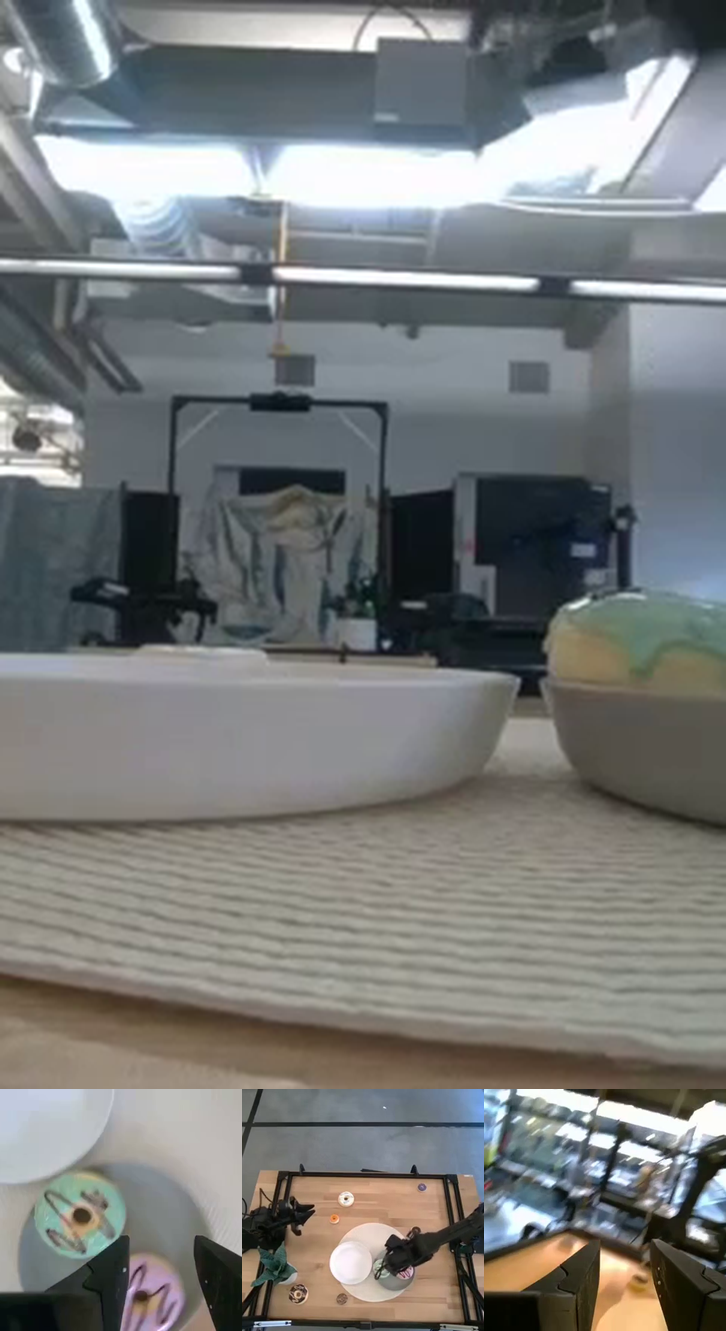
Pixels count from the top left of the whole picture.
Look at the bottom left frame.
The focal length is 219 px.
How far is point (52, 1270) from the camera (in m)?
0.230
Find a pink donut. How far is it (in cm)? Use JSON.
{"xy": [150, 1291], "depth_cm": 21.0}
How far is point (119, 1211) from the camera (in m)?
0.206
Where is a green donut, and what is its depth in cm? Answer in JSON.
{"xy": [79, 1216], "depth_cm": 19.8}
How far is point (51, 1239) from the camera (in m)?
0.199
